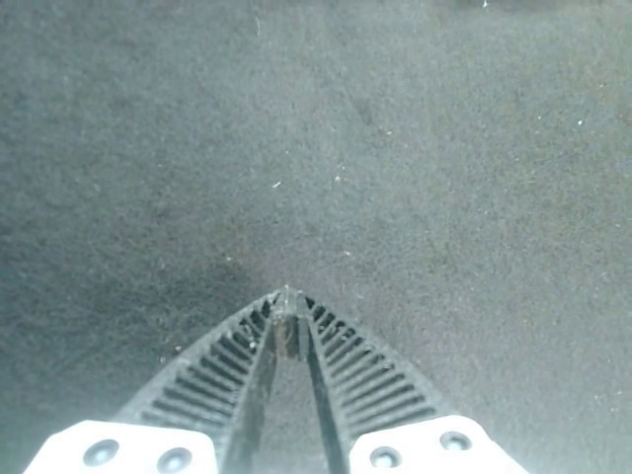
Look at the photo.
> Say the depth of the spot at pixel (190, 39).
Around 16.5 centimetres.
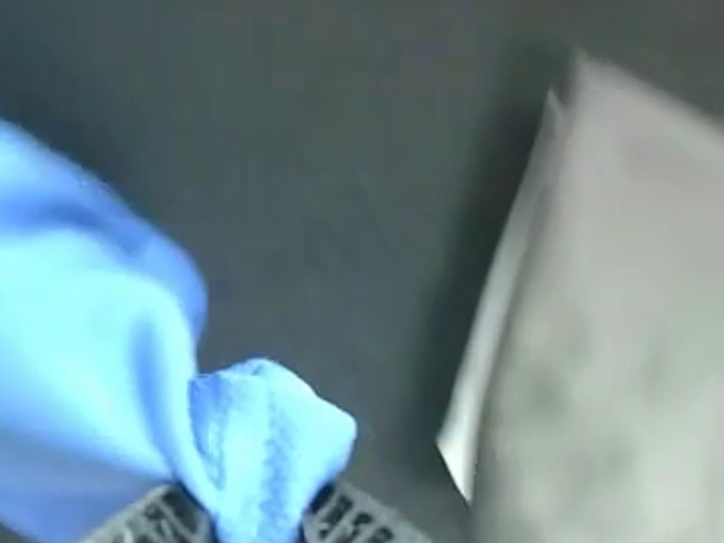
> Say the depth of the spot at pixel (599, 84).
Around 33.6 centimetres.
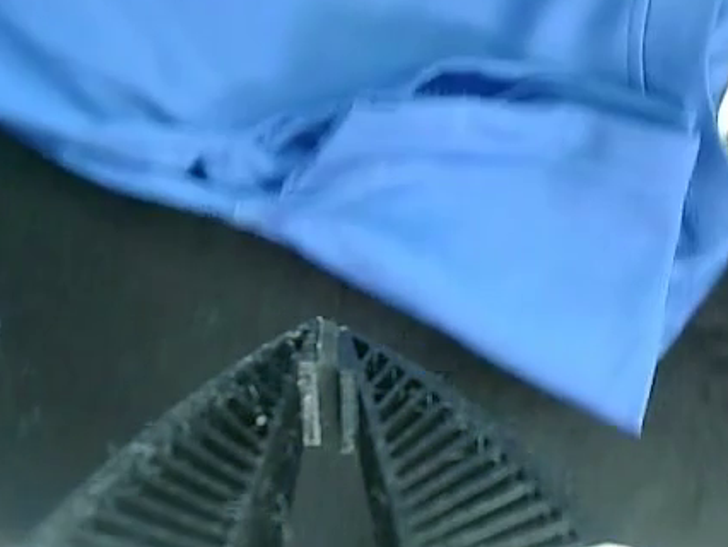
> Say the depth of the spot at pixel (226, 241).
Around 25.1 centimetres.
